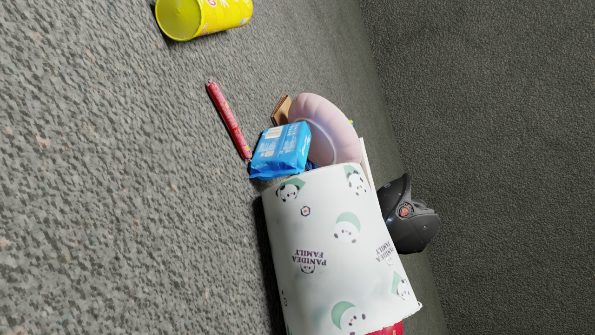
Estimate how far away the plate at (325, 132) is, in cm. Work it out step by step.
Opposite edges: (303, 93), (341, 163)
Physical span ≈ 16.3 cm
Apparent span = √((341 - 303)² + (163 - 93)²) = 80 px
Focal length ≈ 430 px
Depth = focal length × physical span / apparent span = 430 × 16.3 / 80 = 87.6 cm
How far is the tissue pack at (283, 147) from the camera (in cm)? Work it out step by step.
Opposite edges: (253, 154), (308, 154)
Physical span ≈ 10.0 cm
Apparent span = 308 - 253 = 55 px
Depth = focal length × physical span / apparent span = 430 × 10.0 / 55 = 78.2 cm
